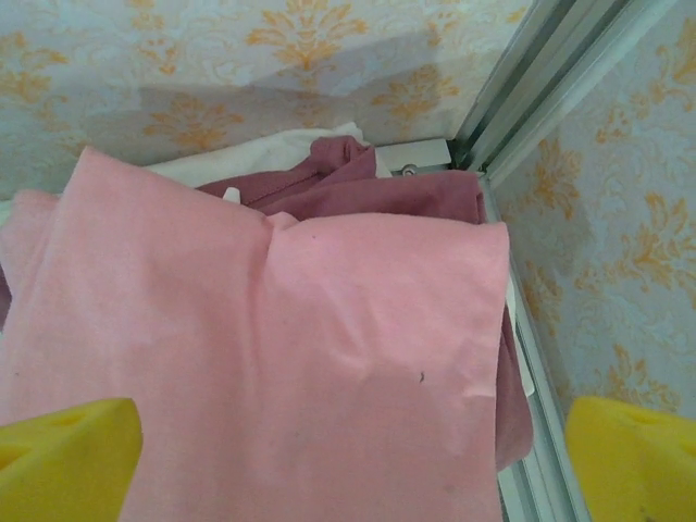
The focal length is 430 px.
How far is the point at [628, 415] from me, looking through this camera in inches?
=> 3.1 inches
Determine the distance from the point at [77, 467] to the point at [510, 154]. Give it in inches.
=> 11.8 inches
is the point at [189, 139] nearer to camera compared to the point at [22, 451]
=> no
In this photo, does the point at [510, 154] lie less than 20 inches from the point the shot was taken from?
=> yes
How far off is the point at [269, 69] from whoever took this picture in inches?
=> 8.8 inches
